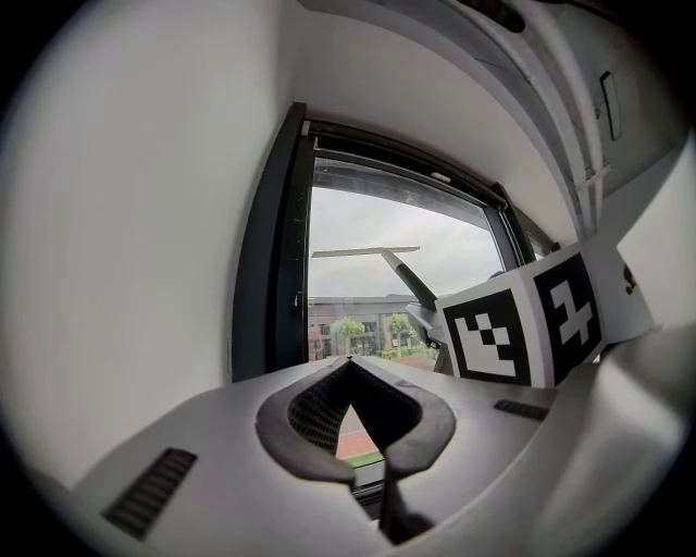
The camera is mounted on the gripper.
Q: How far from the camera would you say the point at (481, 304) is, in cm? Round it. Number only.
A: 7
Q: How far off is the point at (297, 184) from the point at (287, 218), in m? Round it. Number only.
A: 0.08
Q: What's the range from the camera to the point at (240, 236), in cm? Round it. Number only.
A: 17
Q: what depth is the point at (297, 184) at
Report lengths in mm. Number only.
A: 258
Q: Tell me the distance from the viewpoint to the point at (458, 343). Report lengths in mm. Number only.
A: 85
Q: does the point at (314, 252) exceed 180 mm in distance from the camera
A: yes
